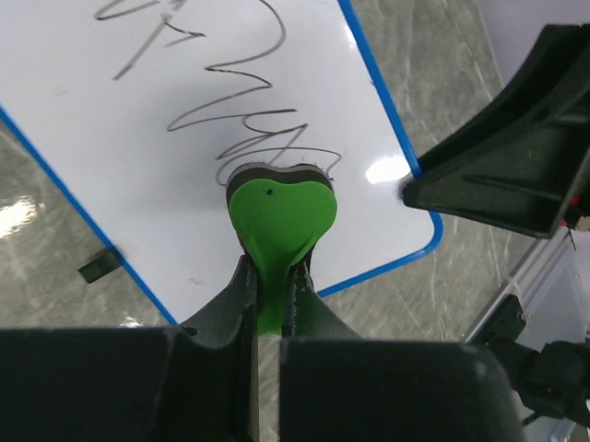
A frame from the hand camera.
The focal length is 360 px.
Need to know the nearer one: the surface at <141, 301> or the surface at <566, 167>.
The surface at <566, 167>.
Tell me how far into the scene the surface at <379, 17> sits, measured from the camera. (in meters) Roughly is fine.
0.39 m.
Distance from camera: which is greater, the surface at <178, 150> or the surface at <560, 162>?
The surface at <178, 150>.
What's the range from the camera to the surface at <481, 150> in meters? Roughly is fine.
0.19 m.
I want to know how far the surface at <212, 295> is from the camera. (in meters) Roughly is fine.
0.26 m.
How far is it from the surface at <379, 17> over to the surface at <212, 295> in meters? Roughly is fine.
0.34 m.
